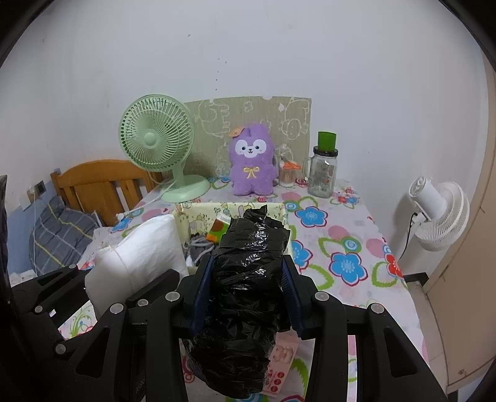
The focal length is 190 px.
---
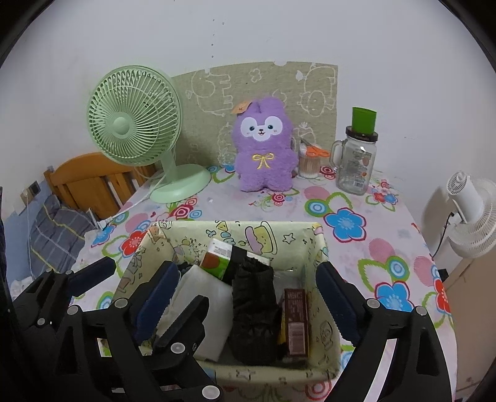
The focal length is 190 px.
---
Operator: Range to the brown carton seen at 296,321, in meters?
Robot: 0.148
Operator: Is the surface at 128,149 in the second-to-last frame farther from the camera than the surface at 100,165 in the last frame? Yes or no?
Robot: No
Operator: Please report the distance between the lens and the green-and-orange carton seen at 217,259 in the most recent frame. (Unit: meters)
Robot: 0.194
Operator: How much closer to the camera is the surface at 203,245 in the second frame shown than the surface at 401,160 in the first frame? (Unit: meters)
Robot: 0.319
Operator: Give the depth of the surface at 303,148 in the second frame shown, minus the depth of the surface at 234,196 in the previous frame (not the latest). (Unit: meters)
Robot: -0.146
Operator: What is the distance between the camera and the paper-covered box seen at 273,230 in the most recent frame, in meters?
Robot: 0.199
